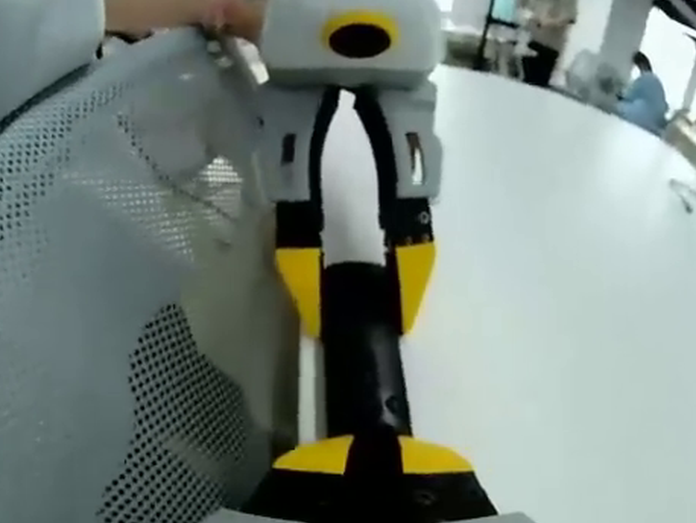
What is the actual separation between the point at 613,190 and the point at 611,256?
15.6 centimetres

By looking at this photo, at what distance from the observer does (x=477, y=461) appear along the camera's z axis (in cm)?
12.2

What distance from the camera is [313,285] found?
151mm

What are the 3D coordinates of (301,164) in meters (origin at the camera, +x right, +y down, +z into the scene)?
(-0.022, -0.045, 0.145)

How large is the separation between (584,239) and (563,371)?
0.14 m

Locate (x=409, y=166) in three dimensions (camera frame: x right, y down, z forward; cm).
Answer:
(2.9, -4.6, 14.7)

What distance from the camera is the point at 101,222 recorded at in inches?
5.14

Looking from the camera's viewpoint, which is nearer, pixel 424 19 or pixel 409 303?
pixel 424 19

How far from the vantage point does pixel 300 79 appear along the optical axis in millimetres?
130

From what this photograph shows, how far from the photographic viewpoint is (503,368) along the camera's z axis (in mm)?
155

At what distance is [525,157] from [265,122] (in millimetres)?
311

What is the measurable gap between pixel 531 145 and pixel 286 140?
1.150ft

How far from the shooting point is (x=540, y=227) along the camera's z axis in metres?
0.24

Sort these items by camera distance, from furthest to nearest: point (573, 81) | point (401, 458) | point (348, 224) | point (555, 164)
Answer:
point (573, 81)
point (555, 164)
point (348, 224)
point (401, 458)

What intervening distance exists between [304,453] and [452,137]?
1.141 feet

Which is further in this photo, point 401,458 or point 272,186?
point 272,186

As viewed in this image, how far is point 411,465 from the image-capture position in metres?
0.08

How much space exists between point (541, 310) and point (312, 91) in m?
0.19

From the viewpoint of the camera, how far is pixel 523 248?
0.22 m

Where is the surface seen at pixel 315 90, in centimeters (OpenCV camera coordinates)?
(-1.7, -8.3, 14.0)

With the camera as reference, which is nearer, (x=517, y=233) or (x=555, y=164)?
(x=517, y=233)

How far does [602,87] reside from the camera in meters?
1.57

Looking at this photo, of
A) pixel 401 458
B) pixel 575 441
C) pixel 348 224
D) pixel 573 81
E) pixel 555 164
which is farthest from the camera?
pixel 573 81
